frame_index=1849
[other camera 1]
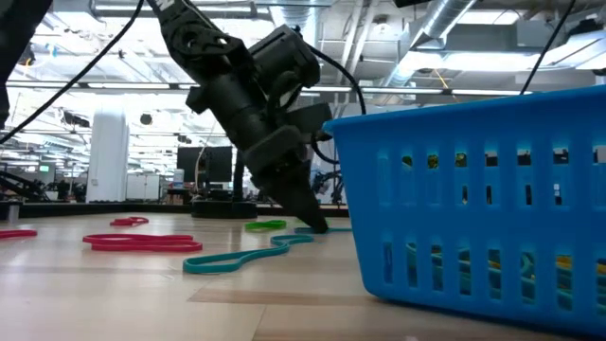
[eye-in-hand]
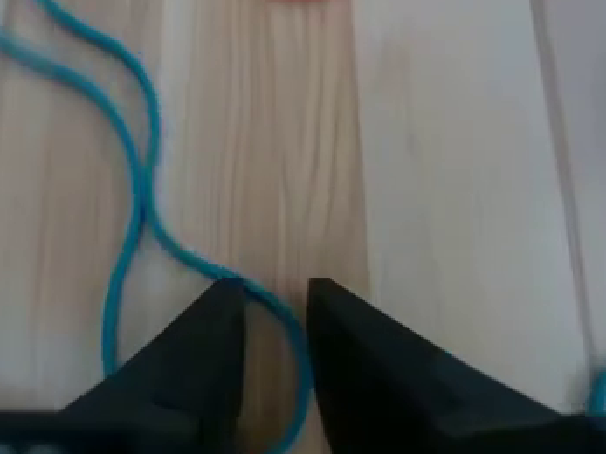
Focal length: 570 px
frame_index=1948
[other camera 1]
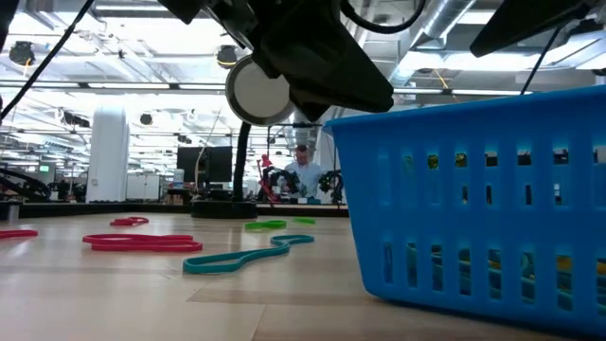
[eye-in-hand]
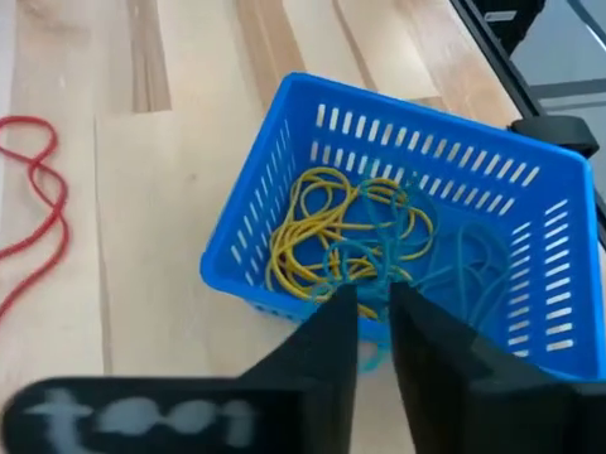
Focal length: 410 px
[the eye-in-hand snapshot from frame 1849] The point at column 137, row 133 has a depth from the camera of 10.3 cm.
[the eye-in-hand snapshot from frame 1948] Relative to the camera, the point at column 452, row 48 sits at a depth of 30.6 cm.
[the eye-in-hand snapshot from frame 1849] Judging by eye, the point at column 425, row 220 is 11.2 cm from the camera.
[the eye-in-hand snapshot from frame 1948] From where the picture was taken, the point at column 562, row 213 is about 18.6 cm away.
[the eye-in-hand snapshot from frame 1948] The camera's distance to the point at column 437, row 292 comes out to 20.5 cm.
